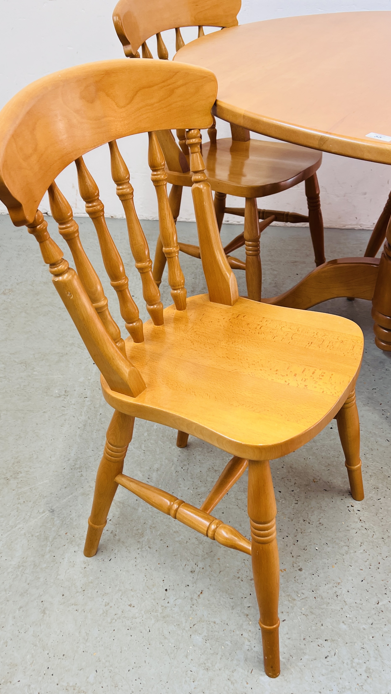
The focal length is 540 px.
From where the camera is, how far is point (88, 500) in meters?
1.42

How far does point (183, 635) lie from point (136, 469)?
0.48m

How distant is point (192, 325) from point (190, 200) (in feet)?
6.00

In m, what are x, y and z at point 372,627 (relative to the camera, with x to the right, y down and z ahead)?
(0.37, 0.59, 1.11)

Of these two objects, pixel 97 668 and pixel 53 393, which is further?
pixel 53 393

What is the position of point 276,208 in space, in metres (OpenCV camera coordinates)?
(0.41, -0.69, 2.74)

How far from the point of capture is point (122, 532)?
1.33 meters

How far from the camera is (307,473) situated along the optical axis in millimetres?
1456

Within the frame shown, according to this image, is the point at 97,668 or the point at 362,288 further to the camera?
the point at 362,288

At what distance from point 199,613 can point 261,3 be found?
234 cm

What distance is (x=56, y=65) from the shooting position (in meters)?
2.65

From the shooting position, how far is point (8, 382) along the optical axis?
183cm

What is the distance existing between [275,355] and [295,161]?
95cm

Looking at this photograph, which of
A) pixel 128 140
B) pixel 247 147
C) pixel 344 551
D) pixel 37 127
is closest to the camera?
pixel 37 127

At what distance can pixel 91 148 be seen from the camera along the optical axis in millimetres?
898

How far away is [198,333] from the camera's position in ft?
3.68

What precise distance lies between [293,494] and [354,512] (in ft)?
0.52

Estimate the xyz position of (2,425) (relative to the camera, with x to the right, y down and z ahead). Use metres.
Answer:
(-0.60, 0.24, 1.66)

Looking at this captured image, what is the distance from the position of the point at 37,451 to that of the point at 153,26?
1.25 metres

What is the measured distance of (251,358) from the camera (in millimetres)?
1029

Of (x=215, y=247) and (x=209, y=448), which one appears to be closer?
(x=215, y=247)

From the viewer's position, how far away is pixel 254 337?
3.56ft

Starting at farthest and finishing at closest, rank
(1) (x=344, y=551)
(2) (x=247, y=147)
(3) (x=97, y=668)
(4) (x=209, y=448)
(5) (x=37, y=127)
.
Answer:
(2) (x=247, y=147) → (4) (x=209, y=448) → (1) (x=344, y=551) → (3) (x=97, y=668) → (5) (x=37, y=127)
